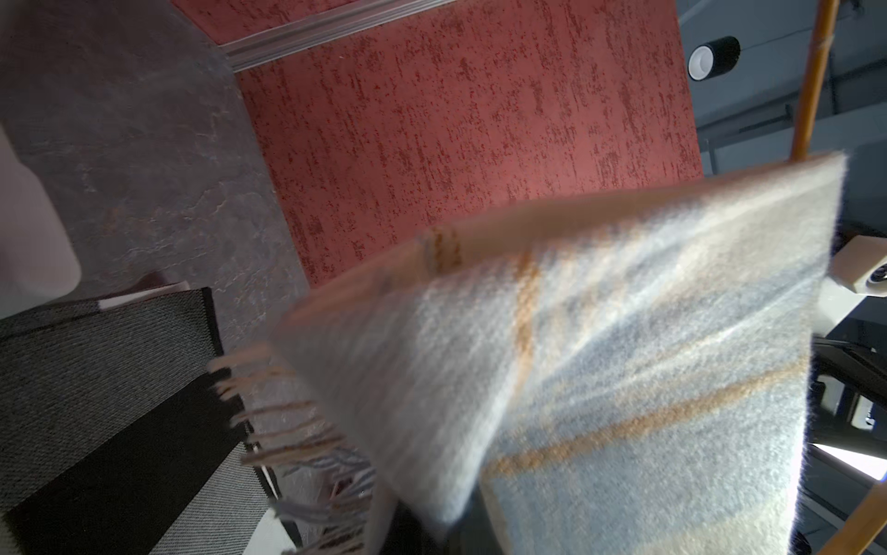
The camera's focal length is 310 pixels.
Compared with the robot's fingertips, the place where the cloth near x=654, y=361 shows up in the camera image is higher.
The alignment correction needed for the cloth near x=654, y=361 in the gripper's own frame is 6.1 centimetres to the right and 2.7 centimetres up.
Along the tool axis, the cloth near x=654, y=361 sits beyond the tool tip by 0.7 centimetres.
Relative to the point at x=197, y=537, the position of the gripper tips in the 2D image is higher.
